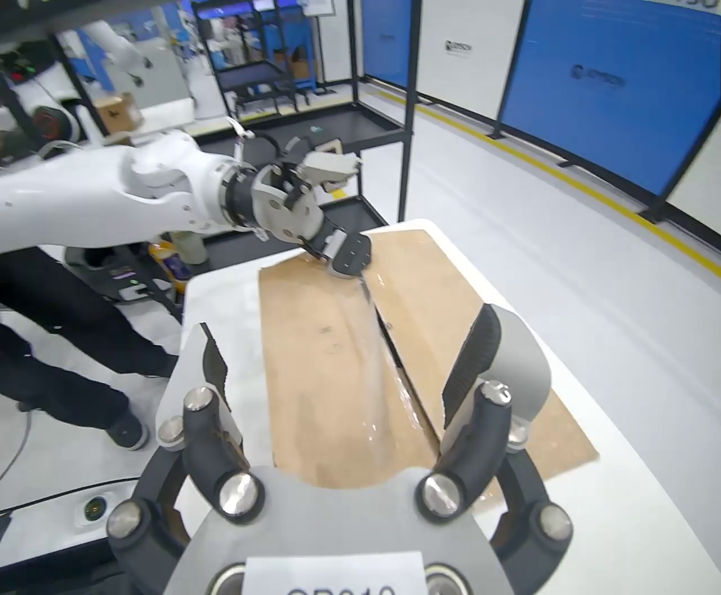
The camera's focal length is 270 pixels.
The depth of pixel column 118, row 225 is 30 cm.
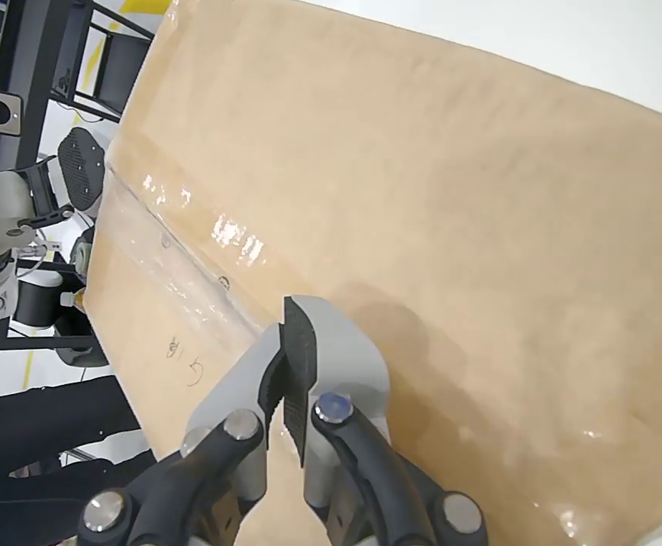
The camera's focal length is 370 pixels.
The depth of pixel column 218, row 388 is 9 cm.
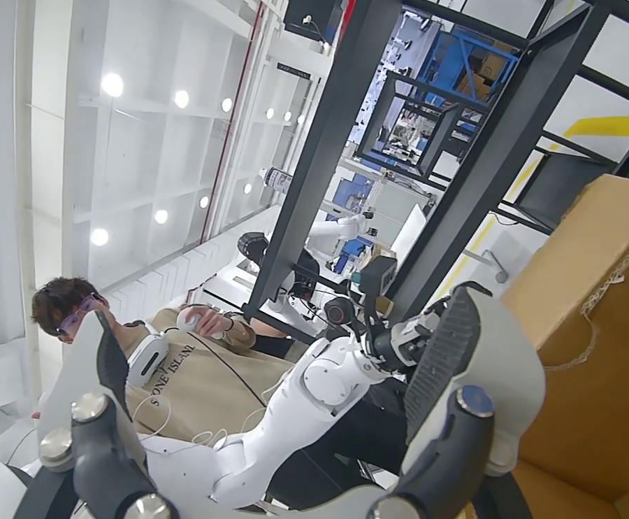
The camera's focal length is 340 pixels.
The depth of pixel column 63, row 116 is 317 cm.
